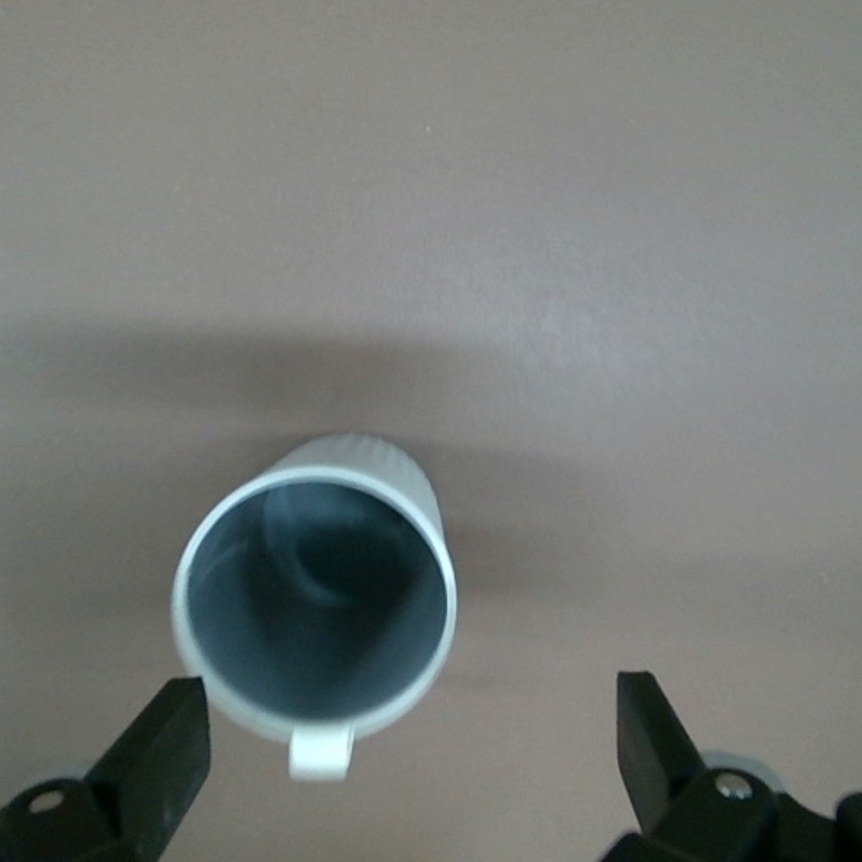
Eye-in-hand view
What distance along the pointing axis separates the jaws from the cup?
5 in
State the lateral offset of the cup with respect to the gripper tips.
left: 2 in
